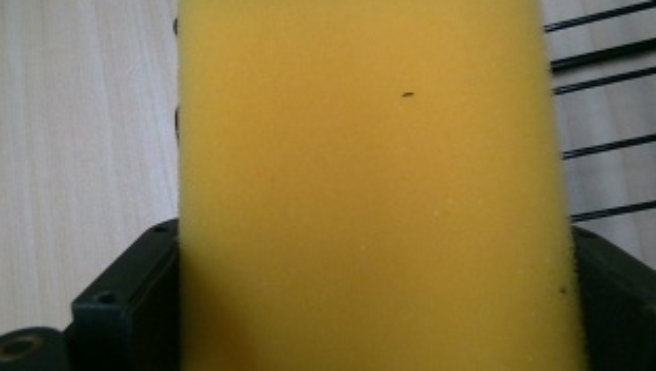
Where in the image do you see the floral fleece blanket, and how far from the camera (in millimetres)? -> no floral fleece blanket in view
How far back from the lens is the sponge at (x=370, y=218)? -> around 75 mm
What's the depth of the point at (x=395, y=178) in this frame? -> around 76 mm
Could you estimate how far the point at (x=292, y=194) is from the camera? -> around 76 mm
